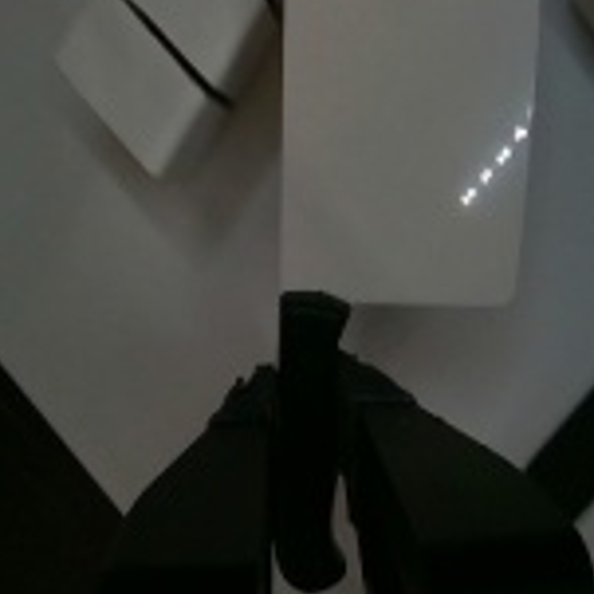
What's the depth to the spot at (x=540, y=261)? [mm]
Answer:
Roughly 187 mm.
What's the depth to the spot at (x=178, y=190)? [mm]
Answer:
Roughly 201 mm.
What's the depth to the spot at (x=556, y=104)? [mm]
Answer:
Roughly 183 mm.
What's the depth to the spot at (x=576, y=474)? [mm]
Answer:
Roughly 192 mm.
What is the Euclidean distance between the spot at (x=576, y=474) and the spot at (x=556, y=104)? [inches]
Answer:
Roughly 3.3 in in a straight line.
